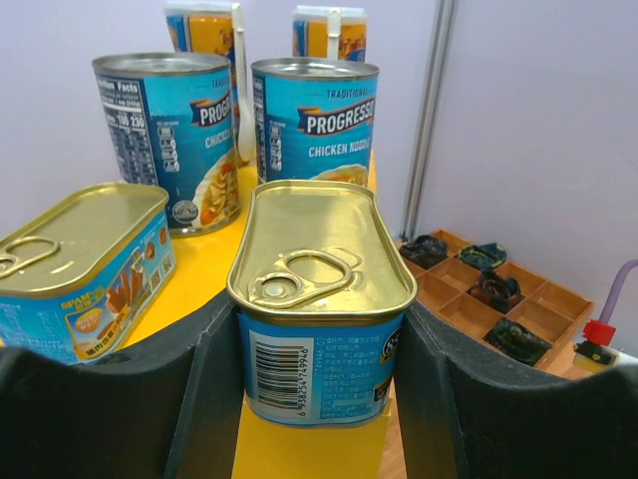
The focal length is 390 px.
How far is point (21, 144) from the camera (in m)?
0.444
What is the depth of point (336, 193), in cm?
17.4
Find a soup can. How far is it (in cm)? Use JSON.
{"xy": [166, 104], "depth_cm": 23.2}
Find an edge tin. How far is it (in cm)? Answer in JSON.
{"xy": [83, 269], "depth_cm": 16.1}
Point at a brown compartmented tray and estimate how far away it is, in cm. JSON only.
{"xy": [552, 311], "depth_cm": 68.4}
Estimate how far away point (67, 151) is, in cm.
47.5
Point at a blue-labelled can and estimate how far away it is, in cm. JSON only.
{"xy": [313, 102], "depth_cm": 23.2}
